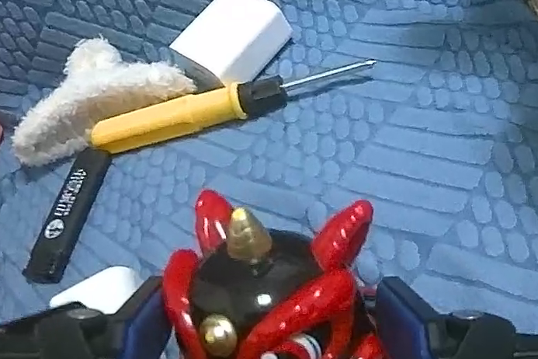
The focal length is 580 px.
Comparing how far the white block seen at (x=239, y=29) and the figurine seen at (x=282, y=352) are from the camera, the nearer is the figurine.
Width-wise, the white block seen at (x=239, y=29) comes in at 6 cm.
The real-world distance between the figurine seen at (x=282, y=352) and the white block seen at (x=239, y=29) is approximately 21 cm.
